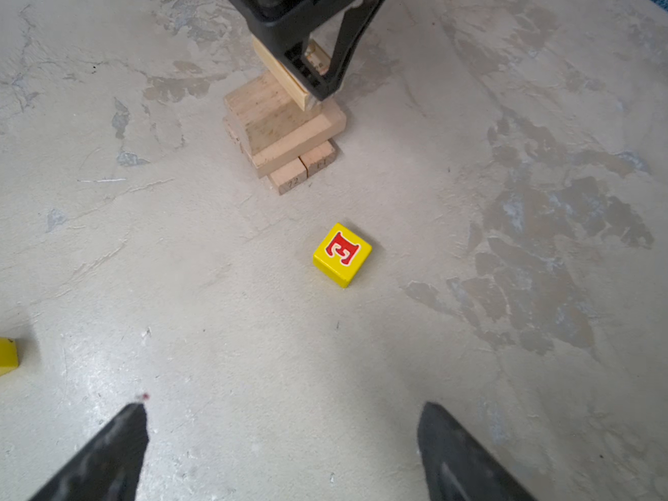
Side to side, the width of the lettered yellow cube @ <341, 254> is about 2.8 centimetres.
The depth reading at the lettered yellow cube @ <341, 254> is 22.3 centimetres.
